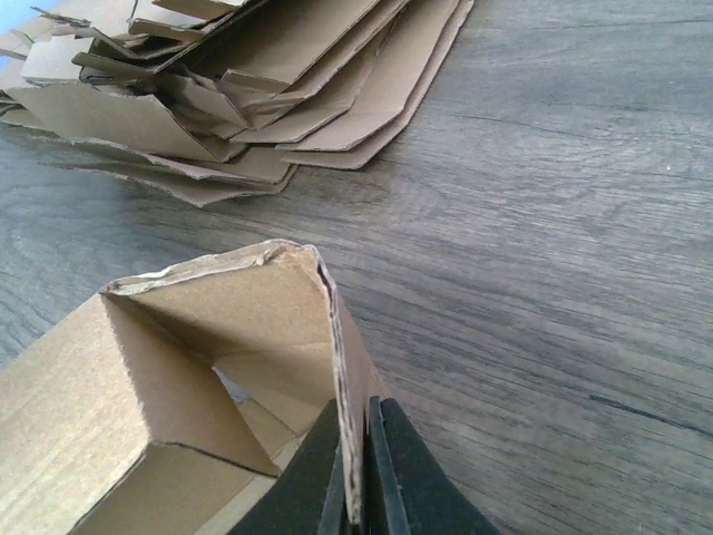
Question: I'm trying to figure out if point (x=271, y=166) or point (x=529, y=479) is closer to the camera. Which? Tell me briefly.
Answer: Closer: point (x=529, y=479)

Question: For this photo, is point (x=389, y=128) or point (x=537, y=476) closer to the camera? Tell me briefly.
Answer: Point (x=537, y=476) sits closer.

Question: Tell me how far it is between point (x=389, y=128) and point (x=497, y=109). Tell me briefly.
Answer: About 0.064m.

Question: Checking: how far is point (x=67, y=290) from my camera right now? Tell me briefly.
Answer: It's roughly 0.290m from the lens.

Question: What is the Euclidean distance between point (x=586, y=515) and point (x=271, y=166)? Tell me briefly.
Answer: Best guess: 0.241m.

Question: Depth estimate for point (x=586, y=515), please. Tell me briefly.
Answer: It's about 0.141m away.

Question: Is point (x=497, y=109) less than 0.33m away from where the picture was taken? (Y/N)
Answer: Y

